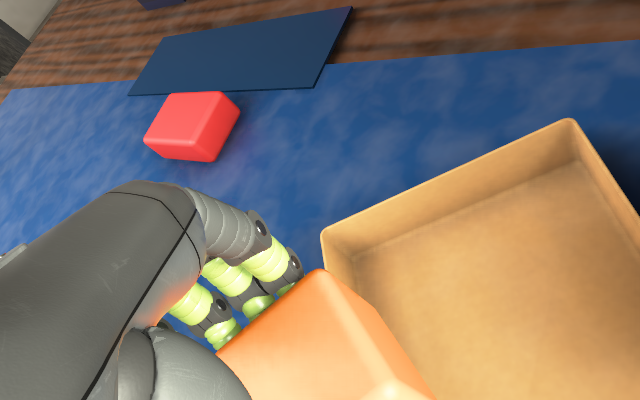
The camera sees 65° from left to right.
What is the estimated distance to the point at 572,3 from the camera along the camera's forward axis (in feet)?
1.679

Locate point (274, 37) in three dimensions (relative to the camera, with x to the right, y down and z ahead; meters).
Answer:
(-0.068, -0.244, 0.758)

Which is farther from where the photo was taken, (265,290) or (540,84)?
(540,84)

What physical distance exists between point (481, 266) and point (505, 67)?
0.706 ft

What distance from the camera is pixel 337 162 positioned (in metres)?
0.561

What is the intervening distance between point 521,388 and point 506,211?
142mm

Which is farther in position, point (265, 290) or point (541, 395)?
point (541, 395)

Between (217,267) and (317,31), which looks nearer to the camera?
(217,267)

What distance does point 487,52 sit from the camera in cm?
52.6

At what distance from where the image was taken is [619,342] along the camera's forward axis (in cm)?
33.4

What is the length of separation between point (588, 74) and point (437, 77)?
0.149 meters

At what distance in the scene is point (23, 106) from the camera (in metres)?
1.218

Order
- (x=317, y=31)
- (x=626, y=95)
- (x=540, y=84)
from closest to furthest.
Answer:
(x=626, y=95), (x=540, y=84), (x=317, y=31)

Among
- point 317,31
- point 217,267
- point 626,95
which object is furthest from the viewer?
point 317,31

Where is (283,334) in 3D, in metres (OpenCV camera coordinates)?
(-0.013, 0.048, 0.182)

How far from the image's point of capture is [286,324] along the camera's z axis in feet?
0.602

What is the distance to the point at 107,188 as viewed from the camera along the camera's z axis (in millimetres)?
804

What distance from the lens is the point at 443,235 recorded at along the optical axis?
0.443 meters

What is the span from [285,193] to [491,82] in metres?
0.250

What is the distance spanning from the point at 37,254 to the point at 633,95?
46.0cm

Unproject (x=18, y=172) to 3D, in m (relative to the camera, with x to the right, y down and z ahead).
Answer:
(-0.614, -0.056, 1.029)

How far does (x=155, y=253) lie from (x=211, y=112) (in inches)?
22.84

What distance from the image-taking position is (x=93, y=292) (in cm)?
9.0
